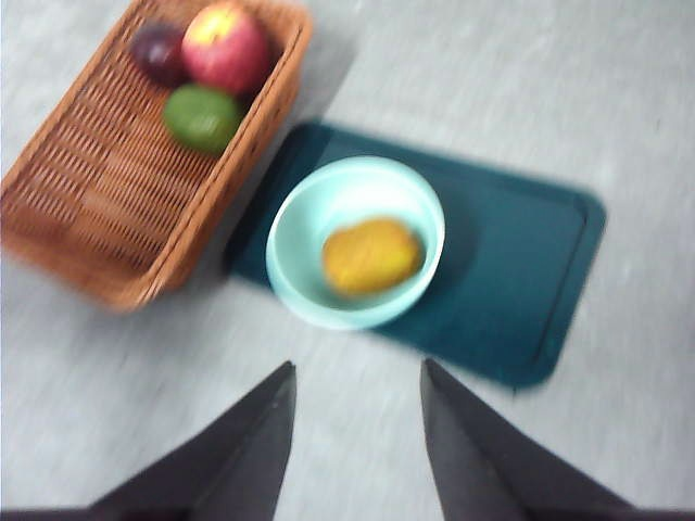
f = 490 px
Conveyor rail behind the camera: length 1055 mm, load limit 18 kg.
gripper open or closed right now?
The gripper is open, with a clear gap between its two fingers.
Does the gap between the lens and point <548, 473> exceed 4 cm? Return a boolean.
true
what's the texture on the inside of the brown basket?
It has a woven, ribbed texture.
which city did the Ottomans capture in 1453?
Constantinople
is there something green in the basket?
Yes, there is.
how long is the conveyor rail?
The conveyor rail is 1055 mm long.
